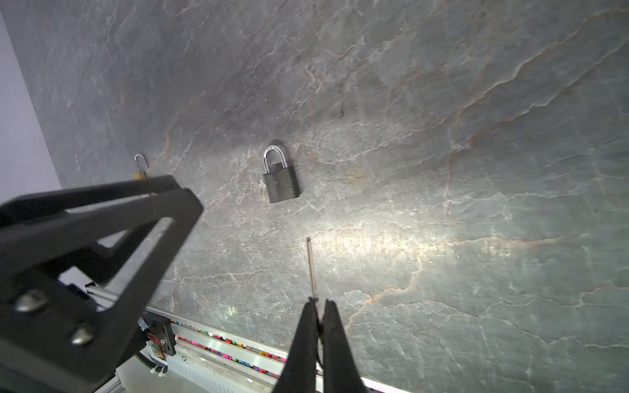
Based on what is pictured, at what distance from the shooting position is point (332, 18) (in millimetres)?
166

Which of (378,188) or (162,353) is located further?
(162,353)

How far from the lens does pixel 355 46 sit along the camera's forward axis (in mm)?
163

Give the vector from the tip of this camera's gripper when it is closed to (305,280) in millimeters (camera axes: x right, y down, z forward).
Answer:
(-12, 40, 139)

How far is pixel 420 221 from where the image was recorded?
168 millimetres

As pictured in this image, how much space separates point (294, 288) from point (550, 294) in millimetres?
207

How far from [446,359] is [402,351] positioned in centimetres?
3.4

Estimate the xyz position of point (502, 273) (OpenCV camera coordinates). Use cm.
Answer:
(12.5, 5.4, 15.0)

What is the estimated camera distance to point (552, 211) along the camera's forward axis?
0.132 metres

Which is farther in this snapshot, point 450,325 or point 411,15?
point 450,325

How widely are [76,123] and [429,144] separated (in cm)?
60.5

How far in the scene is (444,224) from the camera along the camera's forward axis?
0.527 feet

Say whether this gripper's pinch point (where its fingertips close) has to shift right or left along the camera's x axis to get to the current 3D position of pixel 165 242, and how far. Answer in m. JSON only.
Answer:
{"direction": "left", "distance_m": 0.075}

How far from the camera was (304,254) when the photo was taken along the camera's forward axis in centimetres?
22.6

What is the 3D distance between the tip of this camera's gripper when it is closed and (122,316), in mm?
84

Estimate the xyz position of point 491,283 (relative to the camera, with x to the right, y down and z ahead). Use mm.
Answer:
(122, 62, 154)

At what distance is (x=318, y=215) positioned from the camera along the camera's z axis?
0.208m

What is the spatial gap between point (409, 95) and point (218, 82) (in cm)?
19.1

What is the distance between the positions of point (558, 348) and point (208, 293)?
1.224 feet

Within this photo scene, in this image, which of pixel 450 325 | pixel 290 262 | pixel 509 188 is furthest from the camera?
pixel 290 262

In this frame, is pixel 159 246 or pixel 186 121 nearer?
pixel 159 246

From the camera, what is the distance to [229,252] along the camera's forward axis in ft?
0.929

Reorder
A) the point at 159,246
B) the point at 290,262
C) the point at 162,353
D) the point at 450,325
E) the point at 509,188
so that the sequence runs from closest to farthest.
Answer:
1. the point at 159,246
2. the point at 509,188
3. the point at 450,325
4. the point at 290,262
5. the point at 162,353

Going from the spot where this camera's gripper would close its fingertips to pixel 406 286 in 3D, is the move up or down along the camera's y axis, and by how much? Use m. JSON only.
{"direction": "down", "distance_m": 0.025}

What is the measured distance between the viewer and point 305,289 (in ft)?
0.774

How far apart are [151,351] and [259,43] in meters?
0.595

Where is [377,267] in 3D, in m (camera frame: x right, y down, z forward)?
(0.052, 0.064, 0.192)
